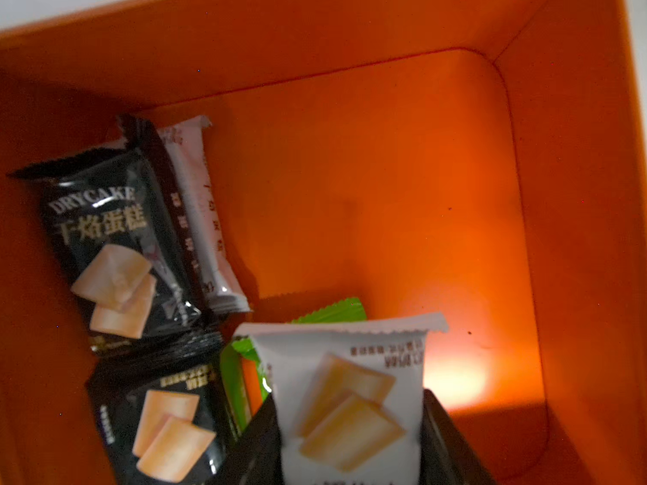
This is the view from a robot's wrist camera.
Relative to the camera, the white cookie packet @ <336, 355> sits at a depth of seven centimetres.
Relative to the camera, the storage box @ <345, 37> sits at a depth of ten centimetres.
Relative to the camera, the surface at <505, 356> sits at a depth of twelve centimetres.
